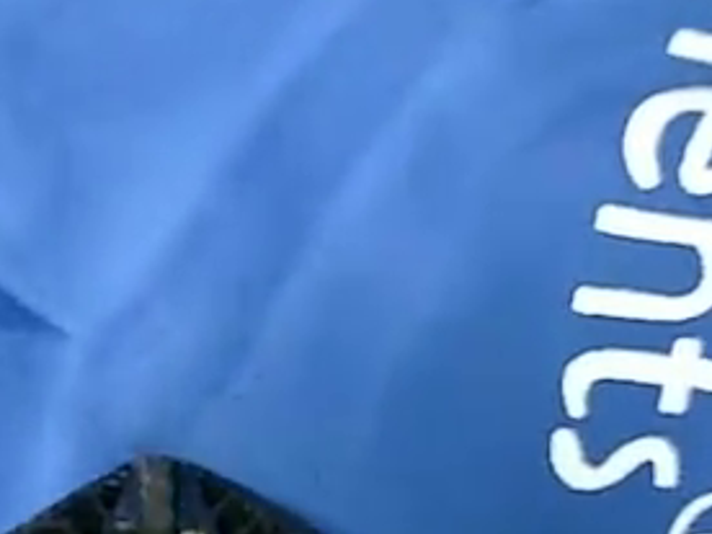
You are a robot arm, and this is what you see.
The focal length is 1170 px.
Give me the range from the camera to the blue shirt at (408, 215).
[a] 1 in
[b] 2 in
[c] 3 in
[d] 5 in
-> [d]
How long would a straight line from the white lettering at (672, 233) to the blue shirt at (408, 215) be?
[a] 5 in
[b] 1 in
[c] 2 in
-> [b]
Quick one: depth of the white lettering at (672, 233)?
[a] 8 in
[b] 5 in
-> [b]
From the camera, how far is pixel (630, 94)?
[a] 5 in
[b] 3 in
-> [a]
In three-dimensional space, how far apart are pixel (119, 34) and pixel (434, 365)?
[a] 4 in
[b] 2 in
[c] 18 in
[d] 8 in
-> [b]
